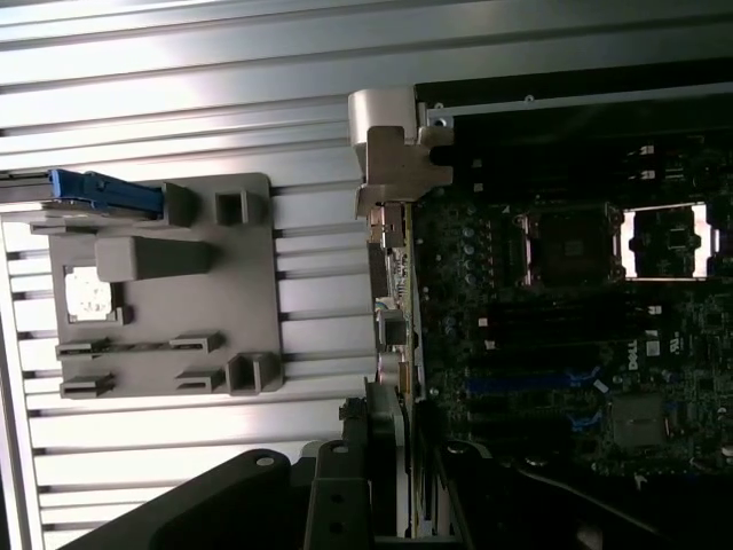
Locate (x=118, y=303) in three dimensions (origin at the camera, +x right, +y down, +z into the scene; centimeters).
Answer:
(-23.4, 2.1, 42.5)

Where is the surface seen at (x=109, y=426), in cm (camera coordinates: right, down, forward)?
(-25.8, 14.8, 45.1)

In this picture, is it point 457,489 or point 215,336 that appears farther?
point 215,336

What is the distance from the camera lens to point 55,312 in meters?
0.43

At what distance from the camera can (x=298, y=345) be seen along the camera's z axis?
43.3 centimetres

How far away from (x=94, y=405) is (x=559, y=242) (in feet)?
1.56

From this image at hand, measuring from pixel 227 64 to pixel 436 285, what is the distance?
11.16 inches

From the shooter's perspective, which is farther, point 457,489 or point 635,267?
point 635,267

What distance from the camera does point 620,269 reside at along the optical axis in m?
0.39

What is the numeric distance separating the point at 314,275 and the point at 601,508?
36.1 cm

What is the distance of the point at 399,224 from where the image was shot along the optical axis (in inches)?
5.65

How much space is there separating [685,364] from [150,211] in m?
0.49

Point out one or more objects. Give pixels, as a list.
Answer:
- gpu (402,307)

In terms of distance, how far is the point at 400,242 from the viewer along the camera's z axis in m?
0.14

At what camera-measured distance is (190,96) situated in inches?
16.67

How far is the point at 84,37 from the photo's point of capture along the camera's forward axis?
1.394 feet

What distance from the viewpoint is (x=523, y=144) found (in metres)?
0.39

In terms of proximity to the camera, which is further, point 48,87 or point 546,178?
point 48,87
